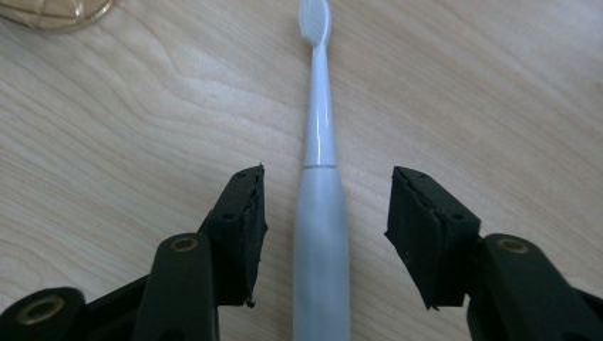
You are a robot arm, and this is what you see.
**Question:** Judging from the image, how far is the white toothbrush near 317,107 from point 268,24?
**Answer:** Around 2.1 in.

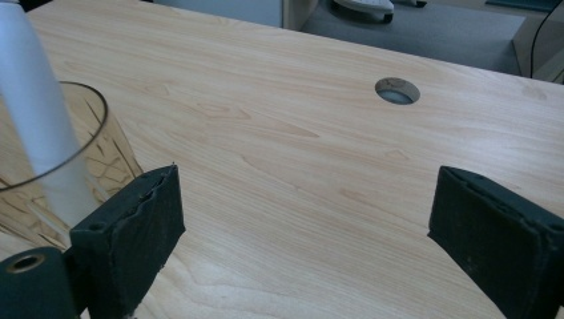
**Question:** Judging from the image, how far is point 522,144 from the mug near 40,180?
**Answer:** Around 14.4 in.

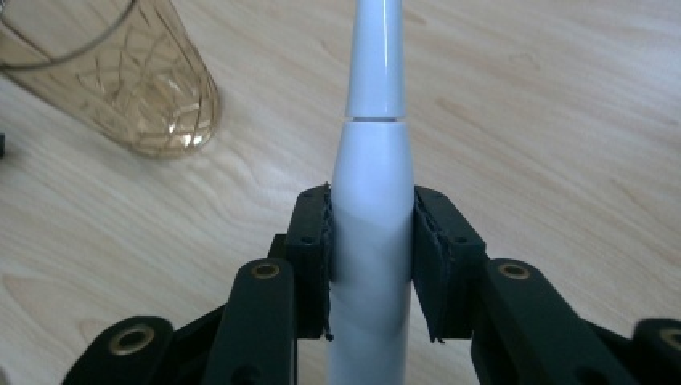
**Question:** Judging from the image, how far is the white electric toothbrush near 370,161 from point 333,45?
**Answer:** Around 7.3 in.

